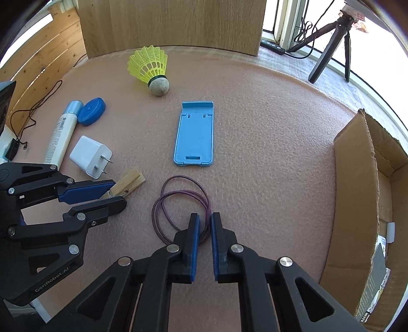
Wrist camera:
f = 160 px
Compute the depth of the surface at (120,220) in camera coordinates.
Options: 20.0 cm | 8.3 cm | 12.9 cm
12.9 cm
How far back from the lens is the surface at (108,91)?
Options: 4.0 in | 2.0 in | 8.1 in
8.1 in
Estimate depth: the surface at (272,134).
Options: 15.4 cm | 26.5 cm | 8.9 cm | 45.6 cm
15.4 cm
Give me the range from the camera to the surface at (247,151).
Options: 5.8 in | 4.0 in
5.8 in
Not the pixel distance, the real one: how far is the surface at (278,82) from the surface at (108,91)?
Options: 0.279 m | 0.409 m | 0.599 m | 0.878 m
0.279 m
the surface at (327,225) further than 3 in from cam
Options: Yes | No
Yes
